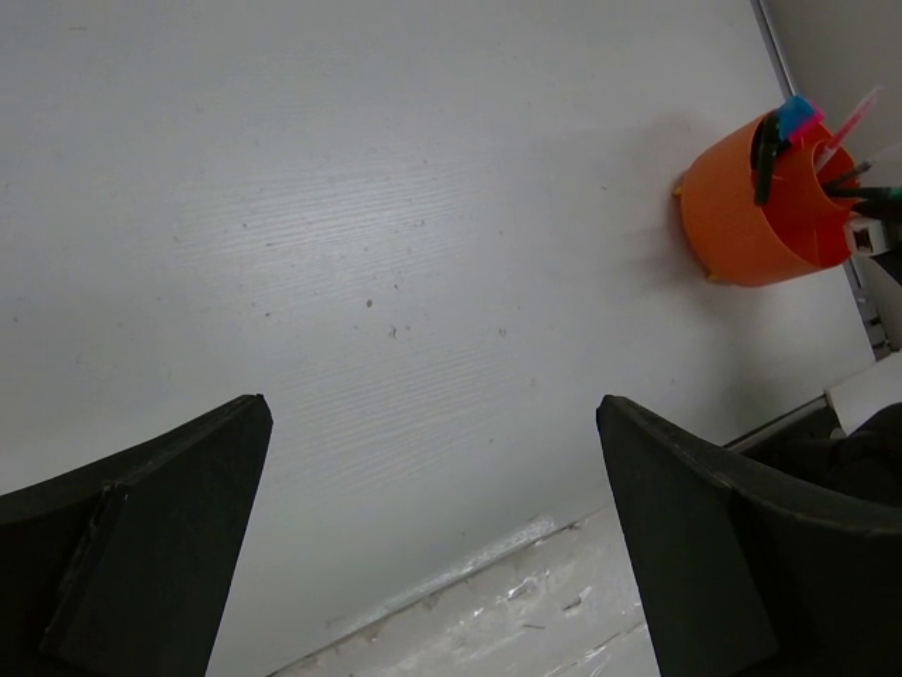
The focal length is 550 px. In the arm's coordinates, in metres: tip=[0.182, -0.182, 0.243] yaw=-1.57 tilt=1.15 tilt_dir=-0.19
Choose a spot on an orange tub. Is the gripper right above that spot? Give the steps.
Orange tub: at (750, 246)
Spot straight below the gripper: (304, 445)
Gap right in the picture ≈ 0.350 m
Gap up in the picture ≈ 0.168 m
Picture right, in the arm's axes = (cos(yaw), sin(yaw)) = (cos(-1.57), sin(-1.57)) = (0.001, -1.000)
Picture up, in the arm's axes = (-sin(yaw), cos(yaw)) = (1.000, 0.001)
Move = gap right × picture right + gap up × picture up = 0.350 × (0.001, -1.000) + 0.168 × (1.000, 0.001) = (0.168, -0.350) m
Target = tip + move = (0.182, -0.182) + (0.168, -0.350) = (0.350, -0.532) m
Length of the move = √(0.168² + (-0.350)²) = 0.388 m
Lined up (within 0.02 m)? 0.388 ≥ 0.02, so no
